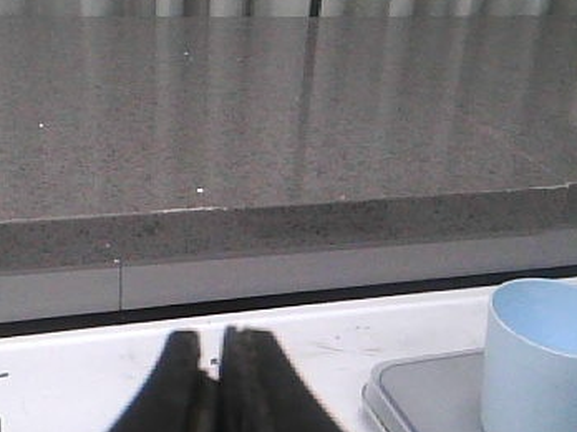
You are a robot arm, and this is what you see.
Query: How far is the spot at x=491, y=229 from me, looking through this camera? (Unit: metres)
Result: 0.693 m, roughly.
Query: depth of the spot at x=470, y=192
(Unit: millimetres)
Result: Roughly 667 mm.
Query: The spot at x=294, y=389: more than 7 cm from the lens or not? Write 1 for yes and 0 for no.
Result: 1
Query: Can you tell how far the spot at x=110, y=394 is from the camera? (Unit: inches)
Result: 21.5 in, roughly.
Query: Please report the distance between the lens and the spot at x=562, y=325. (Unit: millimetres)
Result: Estimated at 479 mm.
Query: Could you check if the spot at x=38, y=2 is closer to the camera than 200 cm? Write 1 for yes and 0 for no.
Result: 1
